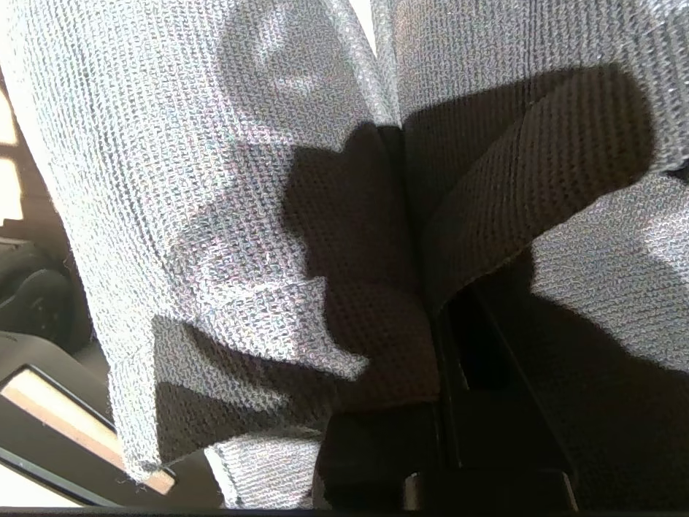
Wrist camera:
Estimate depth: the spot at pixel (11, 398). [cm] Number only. 26.6
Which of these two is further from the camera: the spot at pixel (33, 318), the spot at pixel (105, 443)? spot at pixel (33, 318)
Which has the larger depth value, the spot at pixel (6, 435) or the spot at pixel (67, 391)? spot at pixel (67, 391)
